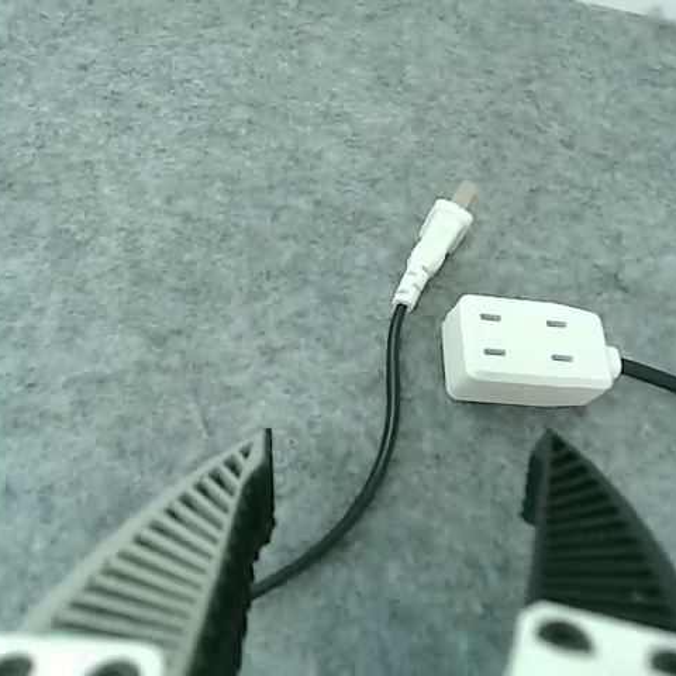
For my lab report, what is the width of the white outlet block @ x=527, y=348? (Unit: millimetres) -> 31
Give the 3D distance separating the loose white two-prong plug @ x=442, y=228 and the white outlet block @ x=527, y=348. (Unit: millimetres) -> 50
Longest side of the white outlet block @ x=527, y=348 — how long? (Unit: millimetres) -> 56
